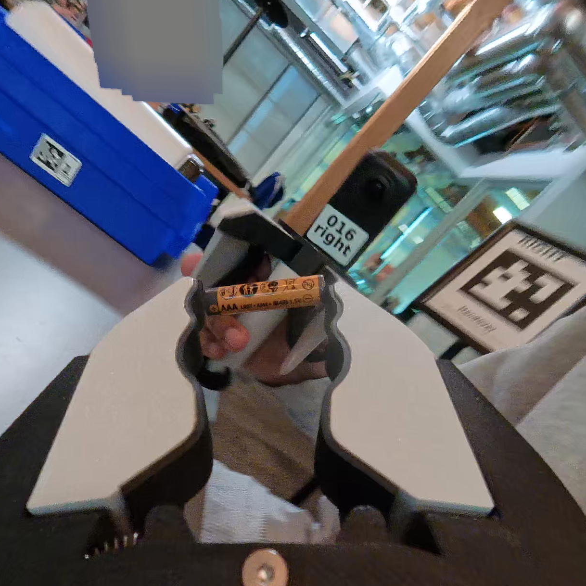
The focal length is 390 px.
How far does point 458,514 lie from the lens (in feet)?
0.20

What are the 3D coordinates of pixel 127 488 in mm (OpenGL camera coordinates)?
(-28, -33, -61)

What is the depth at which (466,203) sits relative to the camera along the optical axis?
4010 mm

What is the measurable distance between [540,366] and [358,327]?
0.29 meters

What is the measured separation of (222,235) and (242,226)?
1.5 cm

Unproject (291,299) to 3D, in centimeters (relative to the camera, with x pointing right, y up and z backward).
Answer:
(-0.1, -0.3, -13.4)

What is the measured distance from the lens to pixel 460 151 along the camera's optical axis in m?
4.36

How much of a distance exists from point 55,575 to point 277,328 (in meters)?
0.21

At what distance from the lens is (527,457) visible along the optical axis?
0.231ft

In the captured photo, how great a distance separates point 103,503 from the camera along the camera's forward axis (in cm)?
5.9

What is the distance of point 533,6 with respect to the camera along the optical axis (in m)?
2.39

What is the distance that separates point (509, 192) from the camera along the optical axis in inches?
159.99

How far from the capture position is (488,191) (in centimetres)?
398.4

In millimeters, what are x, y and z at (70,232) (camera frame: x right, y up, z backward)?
(-208, 55, -352)

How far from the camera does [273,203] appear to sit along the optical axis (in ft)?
7.51
